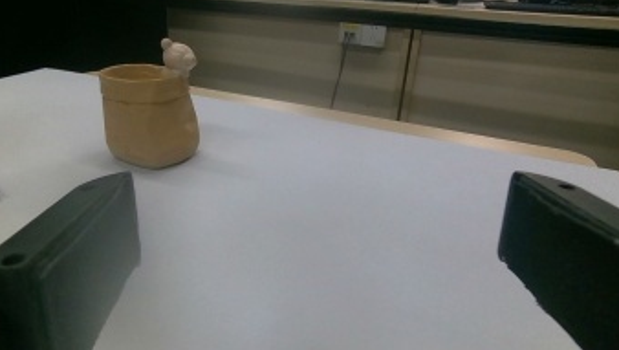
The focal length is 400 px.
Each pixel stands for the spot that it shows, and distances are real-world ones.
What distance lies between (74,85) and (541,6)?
1.516 metres

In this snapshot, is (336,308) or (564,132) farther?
(564,132)

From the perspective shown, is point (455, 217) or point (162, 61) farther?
point (162, 61)

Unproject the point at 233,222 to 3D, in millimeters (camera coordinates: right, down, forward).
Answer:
(-54, 33, 278)

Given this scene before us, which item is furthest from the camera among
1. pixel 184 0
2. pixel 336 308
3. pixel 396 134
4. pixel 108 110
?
pixel 184 0

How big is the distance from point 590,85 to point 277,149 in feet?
4.292

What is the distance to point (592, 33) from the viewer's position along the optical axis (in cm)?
123.2

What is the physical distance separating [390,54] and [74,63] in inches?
42.01

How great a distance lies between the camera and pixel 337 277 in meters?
0.237

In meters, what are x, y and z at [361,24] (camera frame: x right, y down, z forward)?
(0.186, -0.544, 1.433)

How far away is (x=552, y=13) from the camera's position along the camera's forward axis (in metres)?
1.278

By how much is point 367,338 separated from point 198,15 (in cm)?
171.1

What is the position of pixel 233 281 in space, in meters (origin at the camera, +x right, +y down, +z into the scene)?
(-0.044, 0.061, 0.227)

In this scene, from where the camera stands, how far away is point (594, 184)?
0.364 metres

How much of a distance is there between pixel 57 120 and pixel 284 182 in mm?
290

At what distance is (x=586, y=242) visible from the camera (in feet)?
0.223

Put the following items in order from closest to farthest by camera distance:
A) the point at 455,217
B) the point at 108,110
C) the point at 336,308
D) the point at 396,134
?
1. the point at 336,308
2. the point at 455,217
3. the point at 108,110
4. the point at 396,134

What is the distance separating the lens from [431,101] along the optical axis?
150.7 centimetres

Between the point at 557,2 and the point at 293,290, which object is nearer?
the point at 293,290

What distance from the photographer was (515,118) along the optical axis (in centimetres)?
142.0

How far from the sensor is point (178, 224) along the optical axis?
0.892 ft

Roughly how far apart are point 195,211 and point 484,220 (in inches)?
8.32

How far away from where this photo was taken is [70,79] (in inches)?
22.70
